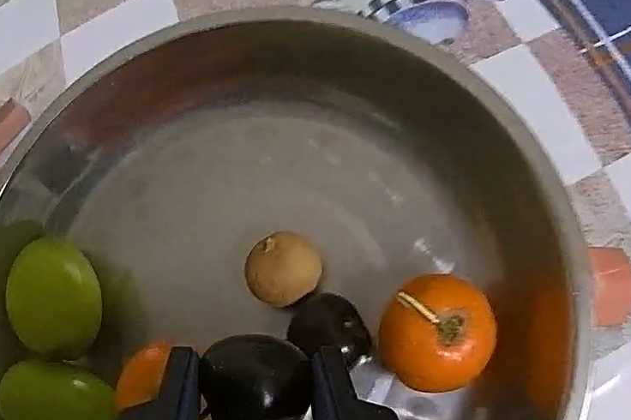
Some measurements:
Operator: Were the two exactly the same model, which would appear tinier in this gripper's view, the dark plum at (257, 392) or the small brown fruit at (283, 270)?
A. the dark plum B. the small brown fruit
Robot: B.
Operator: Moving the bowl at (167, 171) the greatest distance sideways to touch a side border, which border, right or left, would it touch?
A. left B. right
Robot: B.
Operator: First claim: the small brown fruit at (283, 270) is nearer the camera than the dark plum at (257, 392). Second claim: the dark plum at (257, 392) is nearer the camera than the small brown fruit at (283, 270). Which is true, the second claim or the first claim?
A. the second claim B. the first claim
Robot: A.
